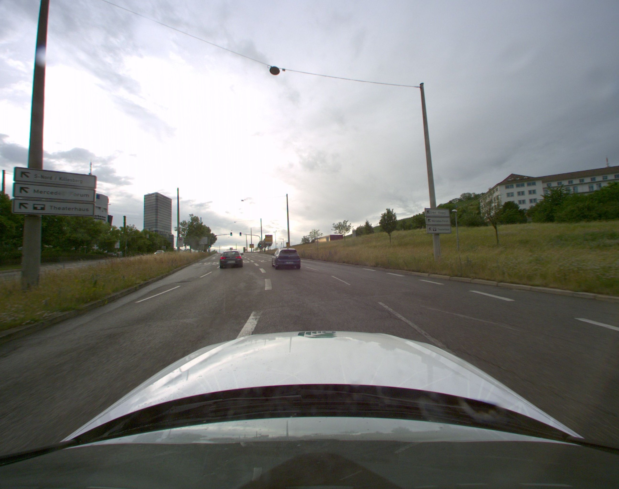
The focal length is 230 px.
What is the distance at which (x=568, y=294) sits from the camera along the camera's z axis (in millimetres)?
6937

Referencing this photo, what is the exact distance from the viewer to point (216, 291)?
27.6ft

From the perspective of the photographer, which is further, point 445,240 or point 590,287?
point 445,240

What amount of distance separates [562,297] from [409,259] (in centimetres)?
848

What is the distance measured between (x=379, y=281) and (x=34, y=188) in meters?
12.8

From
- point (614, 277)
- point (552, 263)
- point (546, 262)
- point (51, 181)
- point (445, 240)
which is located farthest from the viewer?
point (445, 240)

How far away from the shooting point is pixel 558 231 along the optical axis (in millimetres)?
22082

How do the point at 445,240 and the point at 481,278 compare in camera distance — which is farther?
the point at 445,240

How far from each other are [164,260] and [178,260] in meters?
3.09

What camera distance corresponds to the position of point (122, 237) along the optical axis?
68.4m

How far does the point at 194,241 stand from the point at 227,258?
31521mm

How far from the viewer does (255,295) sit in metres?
7.40

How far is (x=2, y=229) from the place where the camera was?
87.9 feet

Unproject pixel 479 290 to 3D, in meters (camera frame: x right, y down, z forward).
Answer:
(5.39, 1.54, 7.56)

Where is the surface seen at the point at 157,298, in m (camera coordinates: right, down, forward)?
(-5.12, 1.80, 7.60)

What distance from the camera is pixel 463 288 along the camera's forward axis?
814 cm

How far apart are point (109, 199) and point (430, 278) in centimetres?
1375

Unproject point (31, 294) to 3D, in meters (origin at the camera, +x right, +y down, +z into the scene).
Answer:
(-8.18, 1.48, 6.70)

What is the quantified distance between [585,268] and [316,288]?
9.29m

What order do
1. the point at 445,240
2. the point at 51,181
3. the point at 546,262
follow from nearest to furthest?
1. the point at 51,181
2. the point at 546,262
3. the point at 445,240

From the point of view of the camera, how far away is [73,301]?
20.9 ft

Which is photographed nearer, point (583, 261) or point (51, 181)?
point (51, 181)

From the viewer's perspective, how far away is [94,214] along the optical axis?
8470mm
